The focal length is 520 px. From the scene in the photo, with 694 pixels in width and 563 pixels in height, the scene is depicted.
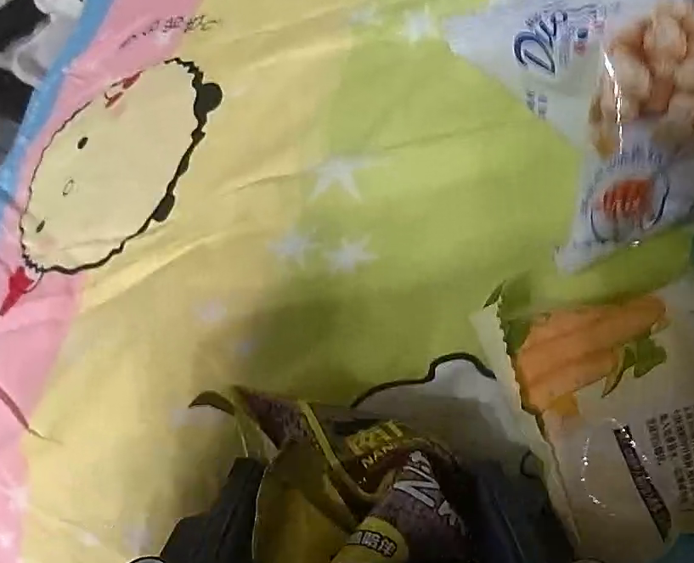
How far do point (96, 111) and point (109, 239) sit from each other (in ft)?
0.350

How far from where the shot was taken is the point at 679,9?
83 mm

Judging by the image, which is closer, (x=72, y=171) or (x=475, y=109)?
(x=475, y=109)

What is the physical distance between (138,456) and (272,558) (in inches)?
4.00

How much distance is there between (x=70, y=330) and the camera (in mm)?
214

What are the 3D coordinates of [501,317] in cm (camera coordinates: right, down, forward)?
(3.2, 0.7, 10.5)

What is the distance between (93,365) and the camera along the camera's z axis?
19.9 centimetres

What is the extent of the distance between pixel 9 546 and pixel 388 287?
22.4 centimetres

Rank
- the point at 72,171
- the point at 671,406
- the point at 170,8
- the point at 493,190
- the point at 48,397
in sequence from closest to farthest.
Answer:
the point at 671,406 → the point at 493,190 → the point at 48,397 → the point at 72,171 → the point at 170,8

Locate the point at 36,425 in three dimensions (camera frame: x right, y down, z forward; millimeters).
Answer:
(-141, 61, 201)

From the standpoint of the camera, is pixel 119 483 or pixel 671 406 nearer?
pixel 671 406

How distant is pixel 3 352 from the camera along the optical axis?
0.764 feet

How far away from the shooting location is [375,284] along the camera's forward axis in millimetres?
151

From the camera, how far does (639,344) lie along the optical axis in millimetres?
86

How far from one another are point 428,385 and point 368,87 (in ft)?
0.362

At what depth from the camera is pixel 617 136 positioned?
0.091 meters

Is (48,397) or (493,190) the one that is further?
(48,397)

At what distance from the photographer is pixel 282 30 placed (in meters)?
0.223

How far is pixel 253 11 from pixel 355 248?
6.38 inches

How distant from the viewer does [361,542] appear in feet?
0.302

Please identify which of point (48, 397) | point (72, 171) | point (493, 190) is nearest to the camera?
point (493, 190)

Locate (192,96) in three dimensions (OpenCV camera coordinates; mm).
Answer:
(-74, -91, 235)
